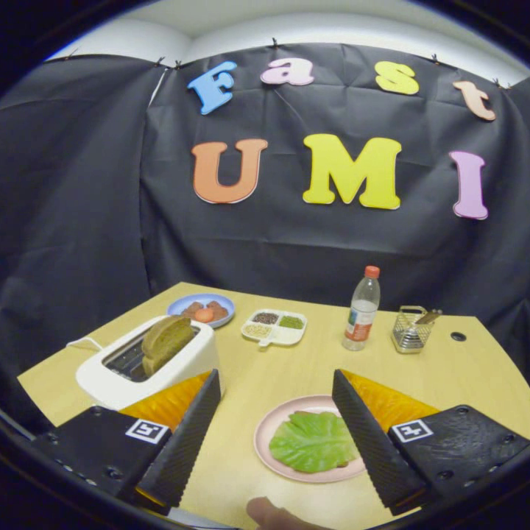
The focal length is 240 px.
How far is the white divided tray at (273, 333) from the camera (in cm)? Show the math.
Real size ≈ 16.0 cm
Edges: (243, 324), (303, 333)
Apparent size = √((303 − 243)² + (333 − 324)²) = 61 px
Distance = focal length × real size ÷ apparent size = 240 × 16.0 ÷ 61 = 63.0 cm
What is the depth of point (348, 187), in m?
0.794
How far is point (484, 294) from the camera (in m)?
0.739
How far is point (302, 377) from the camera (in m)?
0.437
